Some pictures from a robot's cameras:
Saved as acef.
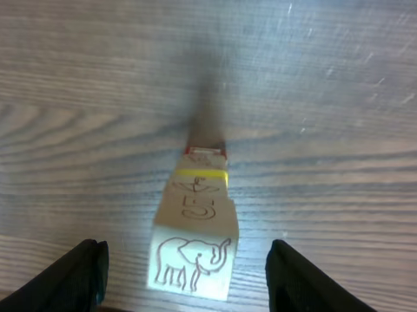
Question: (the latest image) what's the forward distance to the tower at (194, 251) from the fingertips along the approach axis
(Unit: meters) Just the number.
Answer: 0.006

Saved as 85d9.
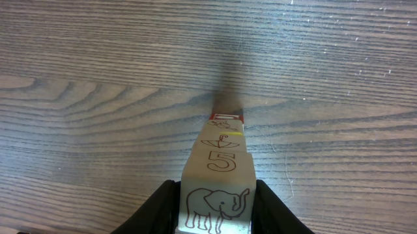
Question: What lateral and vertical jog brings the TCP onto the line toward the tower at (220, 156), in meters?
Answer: right: 0.006, then up: 0.008

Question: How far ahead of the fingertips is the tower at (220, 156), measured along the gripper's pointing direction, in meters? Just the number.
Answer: 0.016

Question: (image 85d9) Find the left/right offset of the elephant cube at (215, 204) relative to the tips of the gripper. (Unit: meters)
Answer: right: 0.003

